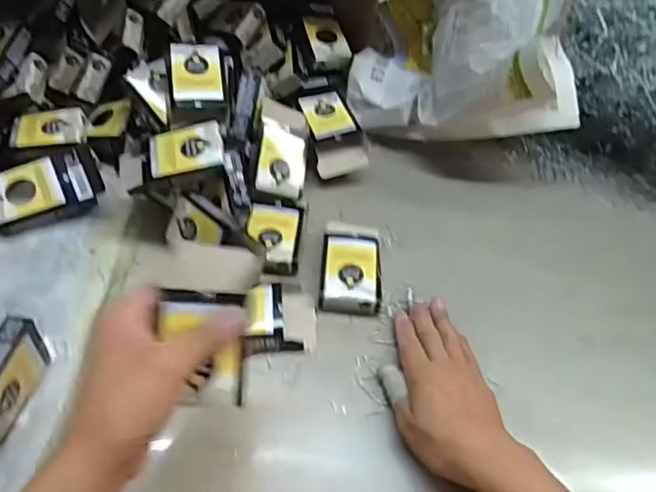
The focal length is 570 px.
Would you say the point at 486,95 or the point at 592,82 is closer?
the point at 486,95

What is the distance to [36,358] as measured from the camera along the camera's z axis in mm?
425

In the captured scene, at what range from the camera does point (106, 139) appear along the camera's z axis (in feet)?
1.96

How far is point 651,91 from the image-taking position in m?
0.58

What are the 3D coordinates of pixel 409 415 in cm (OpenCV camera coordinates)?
(6.1, 12.6, 41.7)

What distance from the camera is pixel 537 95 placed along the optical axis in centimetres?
52.1

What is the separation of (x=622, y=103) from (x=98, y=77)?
0.55 metres

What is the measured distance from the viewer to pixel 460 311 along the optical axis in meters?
0.53

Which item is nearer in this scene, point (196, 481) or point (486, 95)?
point (196, 481)

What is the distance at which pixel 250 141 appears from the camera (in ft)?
1.84

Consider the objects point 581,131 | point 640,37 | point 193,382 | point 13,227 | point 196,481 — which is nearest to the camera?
point 193,382

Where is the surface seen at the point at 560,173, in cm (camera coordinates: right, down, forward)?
(27.1, -8.4, 65.4)

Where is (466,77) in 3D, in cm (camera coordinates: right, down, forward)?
(13.8, -16.6, 55.9)

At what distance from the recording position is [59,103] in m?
0.60

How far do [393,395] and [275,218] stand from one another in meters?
0.20

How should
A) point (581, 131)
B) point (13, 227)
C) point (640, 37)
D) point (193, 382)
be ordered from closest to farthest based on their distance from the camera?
point (193, 382) < point (13, 227) < point (640, 37) < point (581, 131)

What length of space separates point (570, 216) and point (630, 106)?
133mm

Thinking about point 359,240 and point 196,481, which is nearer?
point 196,481

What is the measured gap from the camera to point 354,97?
653 mm

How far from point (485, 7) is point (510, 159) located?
0.601 ft

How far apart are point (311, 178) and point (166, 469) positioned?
0.32 meters

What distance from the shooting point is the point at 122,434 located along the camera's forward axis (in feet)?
0.93

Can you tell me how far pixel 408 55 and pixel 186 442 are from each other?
1.605 feet
